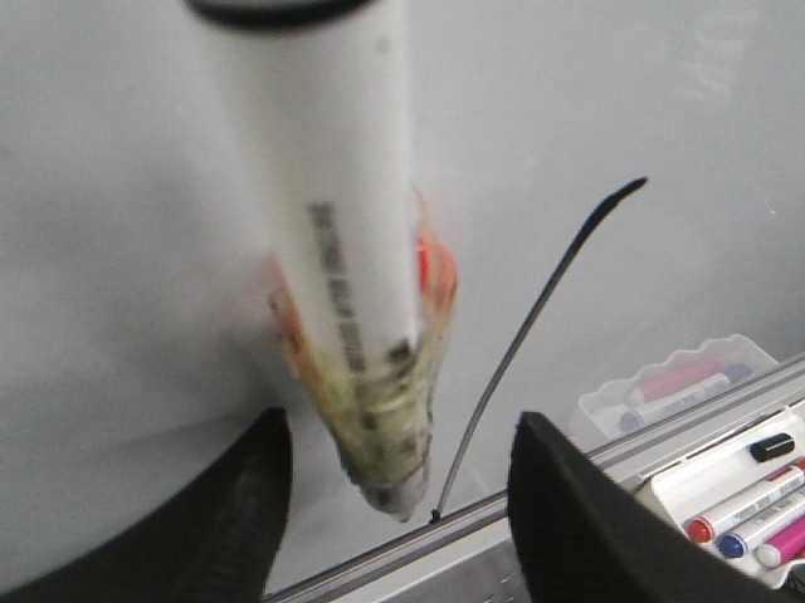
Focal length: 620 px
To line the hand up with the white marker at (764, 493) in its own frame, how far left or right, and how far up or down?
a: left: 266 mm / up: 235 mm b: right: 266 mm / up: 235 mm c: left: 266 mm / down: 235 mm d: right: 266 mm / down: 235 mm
d: right: 266 mm / down: 235 mm
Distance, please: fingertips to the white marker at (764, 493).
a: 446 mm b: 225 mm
a: 446 mm
